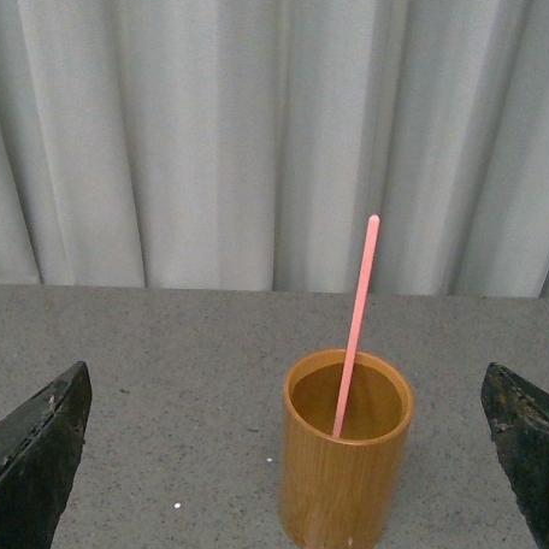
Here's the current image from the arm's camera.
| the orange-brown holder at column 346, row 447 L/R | Right |
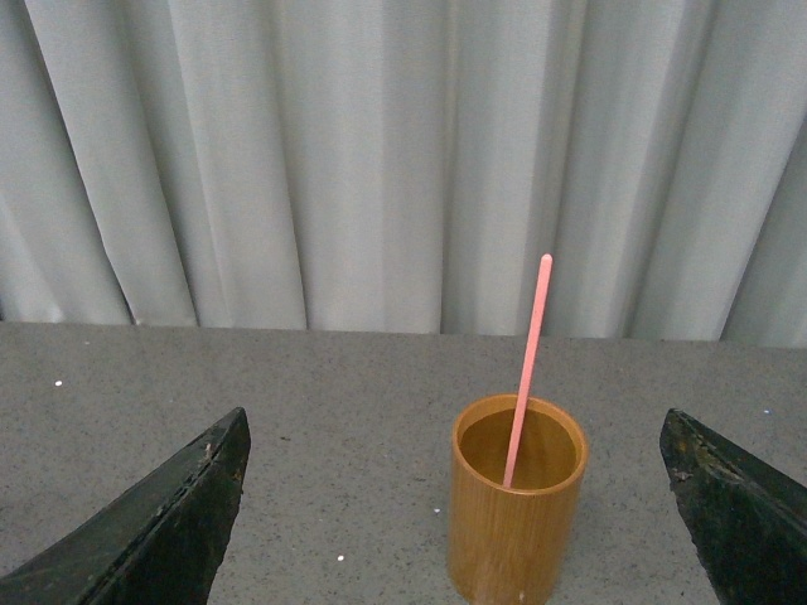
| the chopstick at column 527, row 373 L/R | Right |
